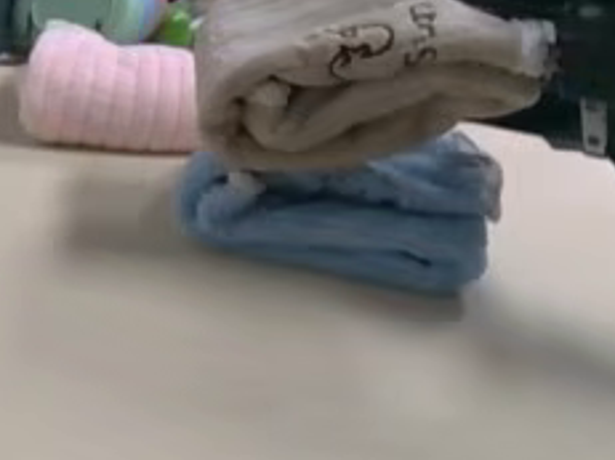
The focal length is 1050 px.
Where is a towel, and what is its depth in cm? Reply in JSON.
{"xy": [392, 222], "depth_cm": 46.0}
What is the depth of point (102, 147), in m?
0.610
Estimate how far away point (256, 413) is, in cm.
33.9
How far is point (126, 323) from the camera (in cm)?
39.4
